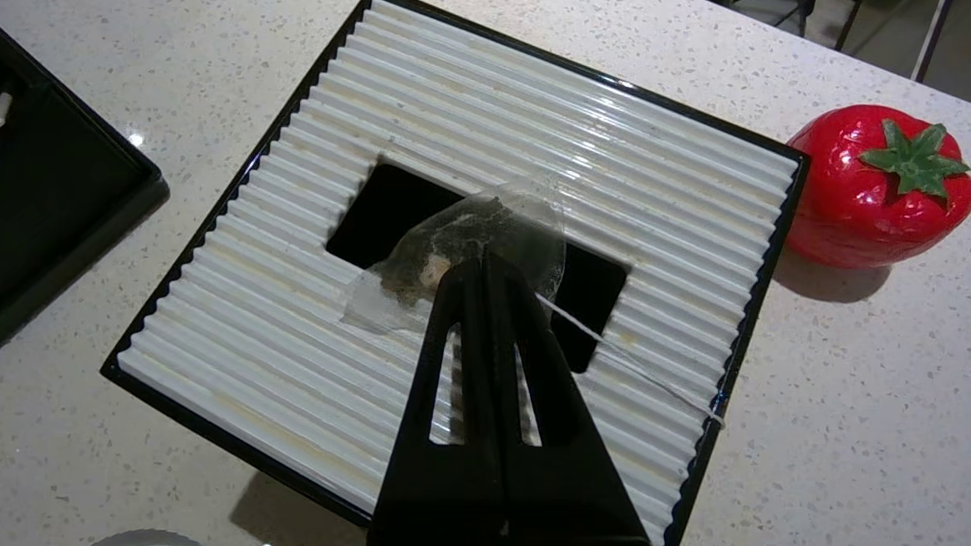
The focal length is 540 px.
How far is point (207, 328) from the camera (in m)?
0.129
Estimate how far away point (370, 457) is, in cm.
12.1
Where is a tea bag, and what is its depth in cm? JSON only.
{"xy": [479, 231], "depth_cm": 12.8}
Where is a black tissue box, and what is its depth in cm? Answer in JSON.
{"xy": [303, 326], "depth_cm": 12.9}
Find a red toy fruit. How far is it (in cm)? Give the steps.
Position in the image: (871, 188)
Edge pixels: (876, 266), (884, 106)
Apparent span = sqrt((884 - 876)^2 + (266 - 106)^2) = 160 px
Physical span ≈ 7.8 cm
Distance from the camera = focal length * physical span / apparent span = 540 * 7.8 / 160 = 26.3 cm
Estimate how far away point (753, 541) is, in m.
0.251
